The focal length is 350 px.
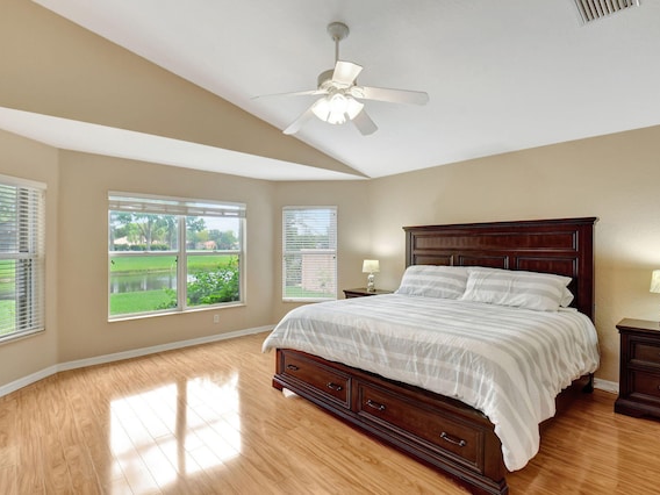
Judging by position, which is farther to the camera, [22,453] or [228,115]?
[228,115]

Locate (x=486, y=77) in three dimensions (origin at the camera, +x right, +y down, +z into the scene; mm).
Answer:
(1237, -1354, 2832)

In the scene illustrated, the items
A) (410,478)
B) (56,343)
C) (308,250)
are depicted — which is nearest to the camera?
(410,478)

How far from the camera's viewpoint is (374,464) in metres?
2.20

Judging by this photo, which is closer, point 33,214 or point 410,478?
point 410,478

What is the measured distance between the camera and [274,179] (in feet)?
17.7

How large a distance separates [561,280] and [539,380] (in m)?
1.57

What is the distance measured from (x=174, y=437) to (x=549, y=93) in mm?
3940

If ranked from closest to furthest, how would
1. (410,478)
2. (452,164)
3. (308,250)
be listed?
(410,478), (452,164), (308,250)

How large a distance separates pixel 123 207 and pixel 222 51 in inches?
88.3

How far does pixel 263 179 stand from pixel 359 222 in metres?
1.64

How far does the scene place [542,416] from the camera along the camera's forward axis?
2.12 m

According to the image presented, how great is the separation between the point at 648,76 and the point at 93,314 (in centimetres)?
556

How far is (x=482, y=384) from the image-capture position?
76.8 inches

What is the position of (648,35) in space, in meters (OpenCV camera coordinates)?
(2.00, -1.33, 2.28)

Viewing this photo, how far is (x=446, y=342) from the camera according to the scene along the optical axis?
2.20m

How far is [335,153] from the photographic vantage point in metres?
4.68

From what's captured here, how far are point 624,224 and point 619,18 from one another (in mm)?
1915

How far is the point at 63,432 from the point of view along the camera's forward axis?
247 centimetres

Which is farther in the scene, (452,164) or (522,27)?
(452,164)

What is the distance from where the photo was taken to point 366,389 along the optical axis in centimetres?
256

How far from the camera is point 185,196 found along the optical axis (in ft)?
15.0

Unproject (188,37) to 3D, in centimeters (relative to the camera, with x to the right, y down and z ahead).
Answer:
(-118, -174, 284)
